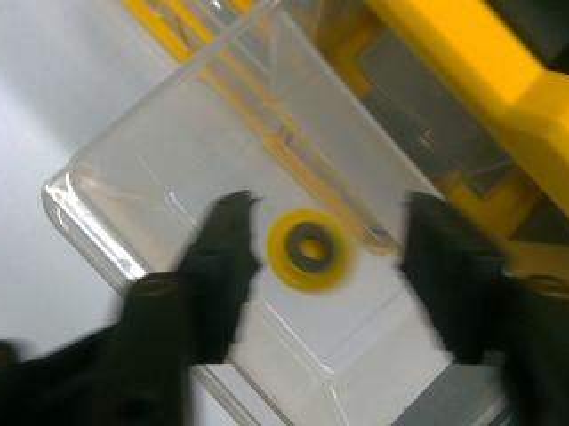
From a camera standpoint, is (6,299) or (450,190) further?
(6,299)

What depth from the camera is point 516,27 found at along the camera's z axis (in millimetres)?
89

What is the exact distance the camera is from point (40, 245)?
1.233 ft

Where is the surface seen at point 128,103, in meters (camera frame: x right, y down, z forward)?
(-0.152, -0.108, 0.384)

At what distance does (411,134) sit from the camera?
0.602 ft

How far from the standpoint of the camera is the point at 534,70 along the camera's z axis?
0.088 m

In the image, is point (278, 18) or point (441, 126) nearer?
point (278, 18)

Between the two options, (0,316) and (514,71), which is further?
(0,316)

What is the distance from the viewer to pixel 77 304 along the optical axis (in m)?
0.377

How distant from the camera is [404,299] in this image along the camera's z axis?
39.6 cm

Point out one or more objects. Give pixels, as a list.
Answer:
- yellow ring [308,249]

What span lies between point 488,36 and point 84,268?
39.0cm

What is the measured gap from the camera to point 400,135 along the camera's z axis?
0.603ft

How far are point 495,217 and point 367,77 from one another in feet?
0.299

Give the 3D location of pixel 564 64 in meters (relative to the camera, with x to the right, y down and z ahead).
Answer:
(0.065, -0.035, 0.087)

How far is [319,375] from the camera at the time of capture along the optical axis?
0.388 m

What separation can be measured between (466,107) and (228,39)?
6.3 centimetres

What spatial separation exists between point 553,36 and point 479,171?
0.102 m
